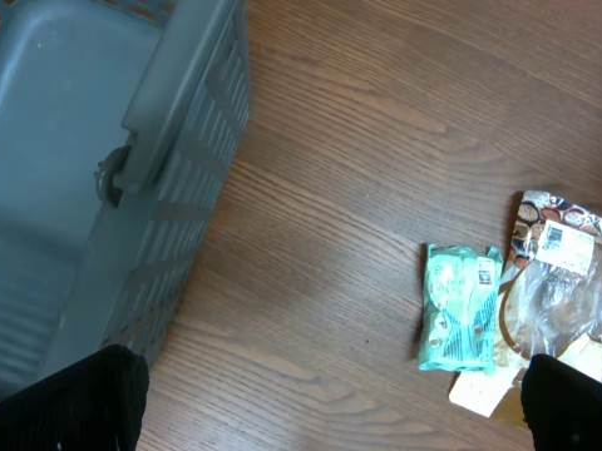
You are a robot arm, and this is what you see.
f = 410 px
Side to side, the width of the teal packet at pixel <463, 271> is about 7.0 centimeters.
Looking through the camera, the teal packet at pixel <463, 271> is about 38.9 centimeters away.
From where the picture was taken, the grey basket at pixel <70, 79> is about 38.1 centimeters away.
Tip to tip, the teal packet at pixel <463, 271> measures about 11.8 centimeters.
